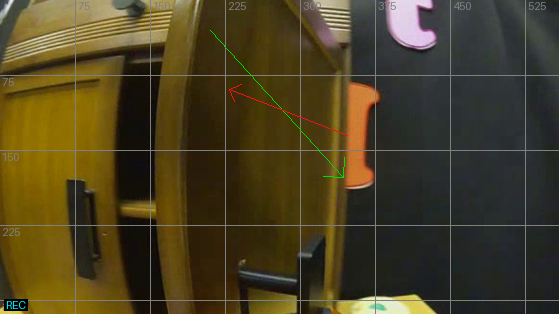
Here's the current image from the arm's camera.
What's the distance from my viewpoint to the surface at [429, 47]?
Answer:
90.8 cm.
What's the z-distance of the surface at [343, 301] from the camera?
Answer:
87.3 cm.
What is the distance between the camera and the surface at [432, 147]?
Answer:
88.7 cm.
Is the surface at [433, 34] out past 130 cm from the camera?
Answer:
No.
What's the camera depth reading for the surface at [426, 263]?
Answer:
86.3 cm.
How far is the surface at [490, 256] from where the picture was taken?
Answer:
84.8 cm.
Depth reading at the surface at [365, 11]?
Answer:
90.8 cm.
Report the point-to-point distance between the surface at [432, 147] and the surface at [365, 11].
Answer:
56.4 cm.
